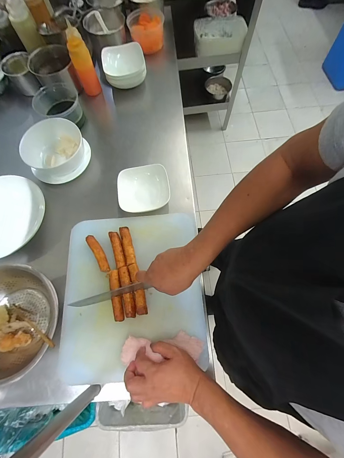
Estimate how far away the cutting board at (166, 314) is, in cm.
52.6
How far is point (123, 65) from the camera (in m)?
0.732
